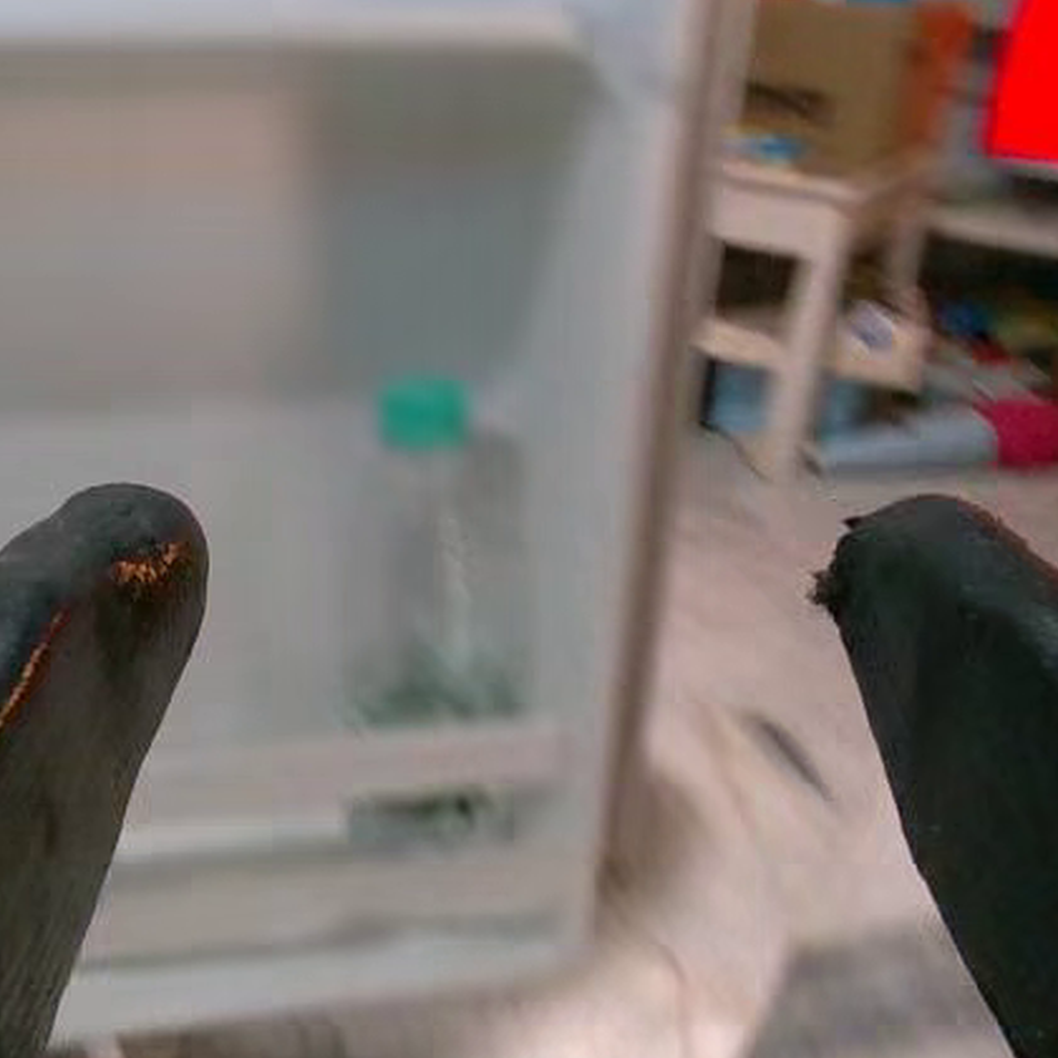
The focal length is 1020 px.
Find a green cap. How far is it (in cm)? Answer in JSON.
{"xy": [419, 411], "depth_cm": 32.8}
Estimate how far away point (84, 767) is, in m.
0.07
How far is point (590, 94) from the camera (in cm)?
26.3
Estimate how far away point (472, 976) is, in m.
0.38
